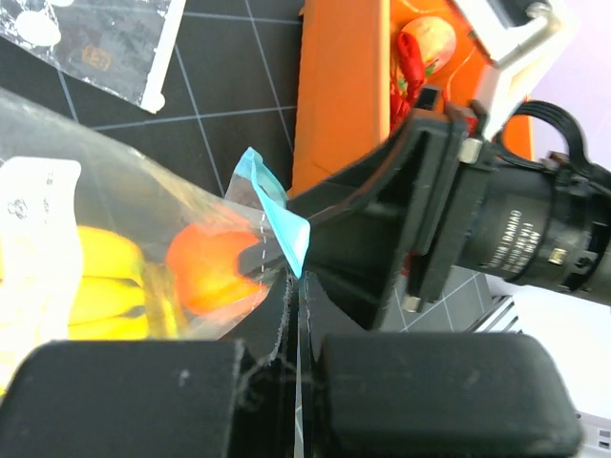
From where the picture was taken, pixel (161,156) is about 348 millimeters away.
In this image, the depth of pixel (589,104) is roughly 549 millimeters.
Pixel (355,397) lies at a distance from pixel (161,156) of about 356 millimeters.
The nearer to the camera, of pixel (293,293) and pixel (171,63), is pixel (293,293).
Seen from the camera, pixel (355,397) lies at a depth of 31 millimeters.
